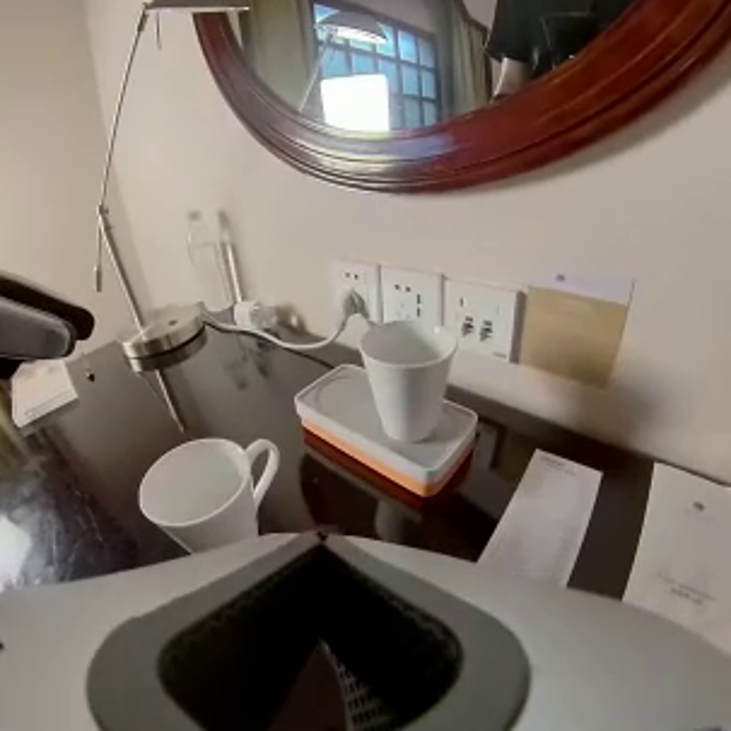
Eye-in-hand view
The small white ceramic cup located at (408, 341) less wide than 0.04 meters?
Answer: no
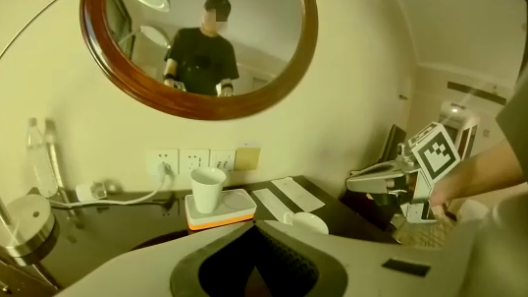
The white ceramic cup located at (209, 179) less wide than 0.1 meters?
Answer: yes
